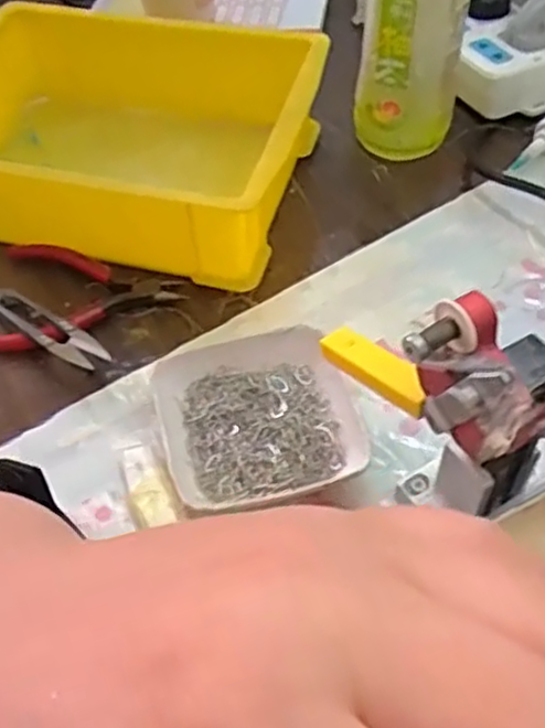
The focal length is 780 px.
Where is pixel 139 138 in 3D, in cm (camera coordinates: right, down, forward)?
(-10.0, -17.1, 58.3)

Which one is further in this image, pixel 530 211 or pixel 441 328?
pixel 530 211

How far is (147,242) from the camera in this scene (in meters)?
0.464

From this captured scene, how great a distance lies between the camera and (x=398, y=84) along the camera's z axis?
500mm

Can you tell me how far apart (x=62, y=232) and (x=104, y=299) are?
0.053 m

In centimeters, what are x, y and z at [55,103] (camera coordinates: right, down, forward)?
(-16.6, -20.0, 58.9)

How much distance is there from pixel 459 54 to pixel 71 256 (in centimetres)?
27.9

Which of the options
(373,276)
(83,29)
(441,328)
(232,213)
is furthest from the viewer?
(83,29)

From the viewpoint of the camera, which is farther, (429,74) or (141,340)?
(429,74)

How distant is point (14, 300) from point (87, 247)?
5.6 centimetres

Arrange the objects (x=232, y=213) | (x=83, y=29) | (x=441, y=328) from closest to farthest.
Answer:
1. (x=441, y=328)
2. (x=232, y=213)
3. (x=83, y=29)

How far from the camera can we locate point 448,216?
514mm

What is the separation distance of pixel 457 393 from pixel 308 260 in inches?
9.56

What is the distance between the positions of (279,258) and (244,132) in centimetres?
12.7

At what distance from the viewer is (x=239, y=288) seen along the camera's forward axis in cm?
47.8

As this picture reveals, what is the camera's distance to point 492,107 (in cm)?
54.8

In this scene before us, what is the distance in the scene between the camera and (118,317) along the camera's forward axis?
46.4 centimetres

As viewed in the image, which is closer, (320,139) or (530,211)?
(530,211)

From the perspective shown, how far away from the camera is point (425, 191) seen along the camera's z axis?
54.1 centimetres

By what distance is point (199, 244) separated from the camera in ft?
1.484

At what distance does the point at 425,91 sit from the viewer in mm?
509

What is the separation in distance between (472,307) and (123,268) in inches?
10.90

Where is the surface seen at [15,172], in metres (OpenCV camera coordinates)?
(-0.146, -0.109, 0.437)
